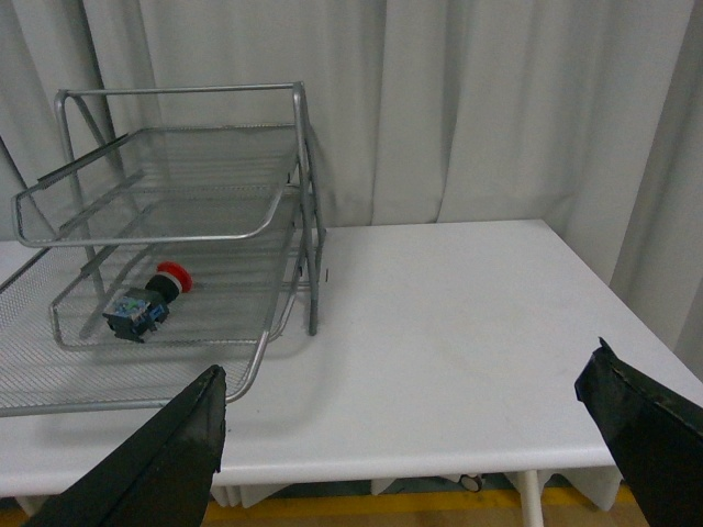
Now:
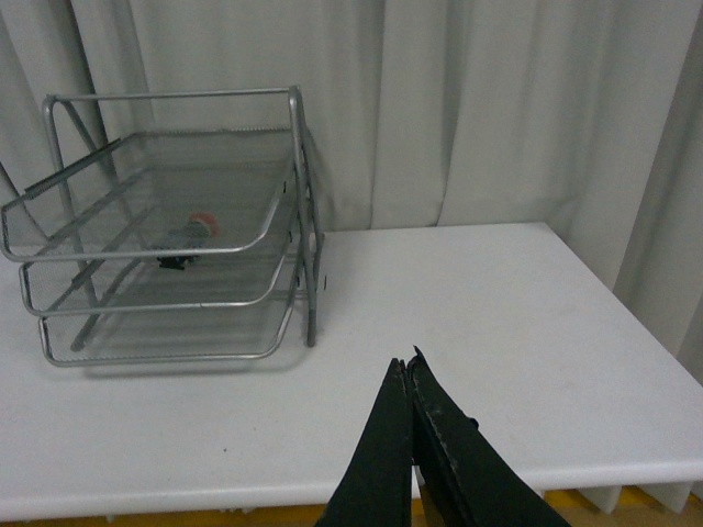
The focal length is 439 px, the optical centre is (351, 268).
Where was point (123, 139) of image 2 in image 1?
[131, 135]
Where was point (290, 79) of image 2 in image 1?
[294, 76]
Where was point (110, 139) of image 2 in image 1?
[118, 135]
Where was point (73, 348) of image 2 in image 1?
[82, 334]
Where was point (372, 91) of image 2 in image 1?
[374, 89]
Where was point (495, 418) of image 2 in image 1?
[492, 401]
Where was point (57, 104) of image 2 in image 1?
[69, 99]
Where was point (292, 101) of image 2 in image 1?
[296, 96]
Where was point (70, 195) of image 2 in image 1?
[80, 187]
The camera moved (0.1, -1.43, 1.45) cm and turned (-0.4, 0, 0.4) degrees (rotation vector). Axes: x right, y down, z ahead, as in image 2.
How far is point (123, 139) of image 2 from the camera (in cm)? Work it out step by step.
In image 1: (131, 135)
Lens distortion: small
Corrected for the turn = (131, 135) rotated by (0.4, 0, -0.4) degrees = (130, 133)
Shift in x = 130 - 123 = 7 px, too small to triangulate
Depth: about 63.0 cm
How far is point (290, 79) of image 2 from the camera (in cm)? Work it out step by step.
In image 1: (294, 76)
Lens distortion: small
Corrected for the turn = (294, 76) rotated by (0.4, 0, -0.4) degrees = (292, 73)
Shift in y = 73 - 79 = -6 px, too small to triangulate
Depth: about 60.4 cm
